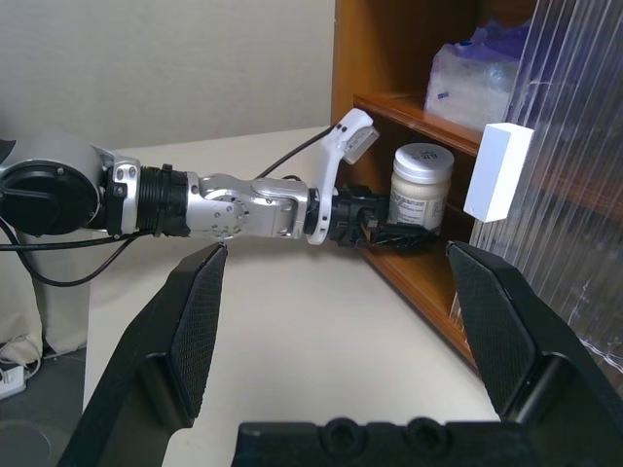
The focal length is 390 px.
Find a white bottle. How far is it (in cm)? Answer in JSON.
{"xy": [422, 164], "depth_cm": 34.1}
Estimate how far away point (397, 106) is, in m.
0.343
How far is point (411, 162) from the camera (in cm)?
34.3
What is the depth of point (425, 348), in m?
0.323
